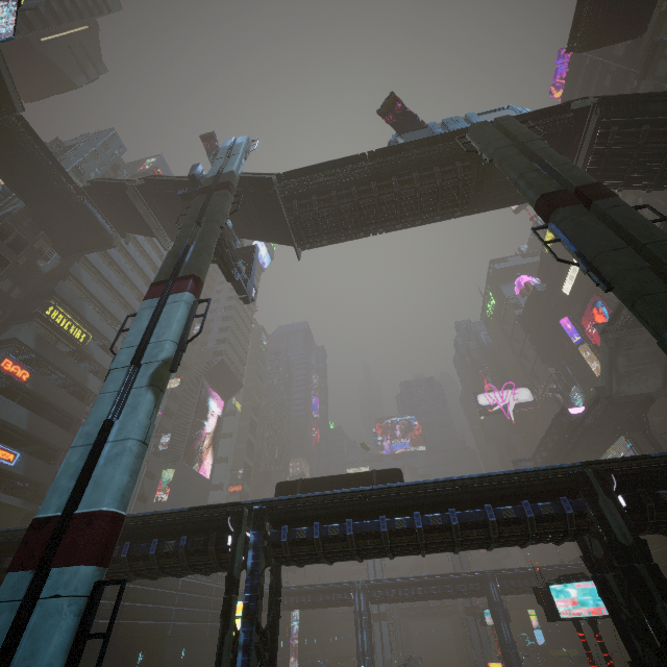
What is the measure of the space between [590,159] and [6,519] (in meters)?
49.5

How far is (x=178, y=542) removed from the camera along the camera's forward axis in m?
14.2

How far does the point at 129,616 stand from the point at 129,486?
22.2m

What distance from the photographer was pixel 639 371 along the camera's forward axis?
30734mm

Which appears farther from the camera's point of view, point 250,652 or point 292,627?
point 292,627

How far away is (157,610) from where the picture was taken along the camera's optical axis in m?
24.9

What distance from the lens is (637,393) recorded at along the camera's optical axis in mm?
31328

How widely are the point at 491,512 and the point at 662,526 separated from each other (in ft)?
19.8

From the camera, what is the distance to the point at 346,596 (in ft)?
117

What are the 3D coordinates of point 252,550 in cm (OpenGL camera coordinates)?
(-324, -871, -1337)

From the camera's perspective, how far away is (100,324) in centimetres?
3625

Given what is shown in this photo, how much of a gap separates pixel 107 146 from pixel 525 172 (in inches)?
2065

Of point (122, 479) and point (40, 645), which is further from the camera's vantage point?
point (122, 479)

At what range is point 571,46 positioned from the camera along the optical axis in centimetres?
2672

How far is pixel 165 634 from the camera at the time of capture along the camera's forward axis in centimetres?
2519

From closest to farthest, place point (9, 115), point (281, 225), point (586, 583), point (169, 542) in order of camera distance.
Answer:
point (169, 542) → point (586, 583) → point (281, 225) → point (9, 115)

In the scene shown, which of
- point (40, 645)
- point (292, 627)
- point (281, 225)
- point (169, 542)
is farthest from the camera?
point (292, 627)

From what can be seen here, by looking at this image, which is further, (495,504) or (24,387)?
(24,387)

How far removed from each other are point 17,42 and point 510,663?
85.9m

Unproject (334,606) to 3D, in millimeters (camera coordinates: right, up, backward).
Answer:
(56, -29419, -36000)

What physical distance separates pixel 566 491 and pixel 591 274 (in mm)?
8162

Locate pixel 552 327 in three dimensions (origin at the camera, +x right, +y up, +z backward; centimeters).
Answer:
(3865, 101, -5875)

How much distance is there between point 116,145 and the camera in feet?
151
